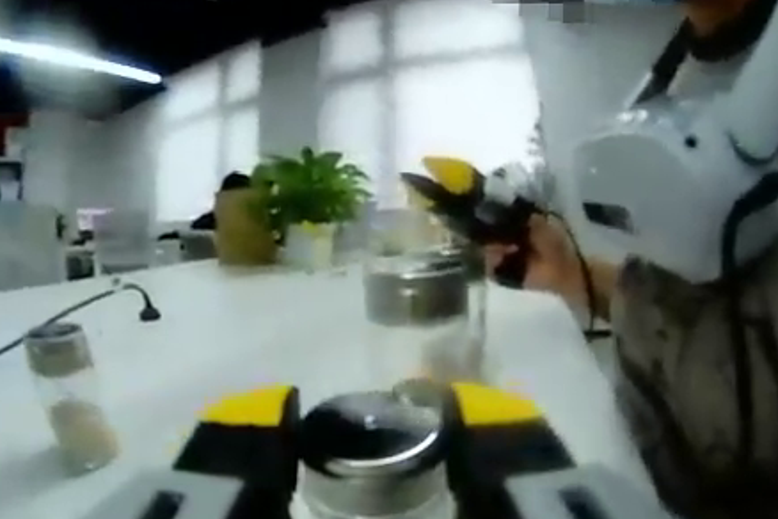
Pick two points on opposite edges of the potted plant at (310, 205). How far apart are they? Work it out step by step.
Actual span ≈ 31.6 cm
Edges: (270, 222), (364, 184)
Apparent span = √((364 − 270)² + (222 − 184)²) = 101 px
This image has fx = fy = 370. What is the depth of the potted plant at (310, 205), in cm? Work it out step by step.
Depth = focal length × actual span ÷ apparent span = 370 × 31.6 ÷ 101 = 115.8 cm
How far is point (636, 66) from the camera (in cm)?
188.4
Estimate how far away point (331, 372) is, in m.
0.338
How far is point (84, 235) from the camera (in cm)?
249.0
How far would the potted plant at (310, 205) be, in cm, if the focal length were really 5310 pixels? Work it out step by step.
Depth = focal length × actual span ÷ apparent span = 5310 × 31.6 ÷ 101 = 1661.3 cm
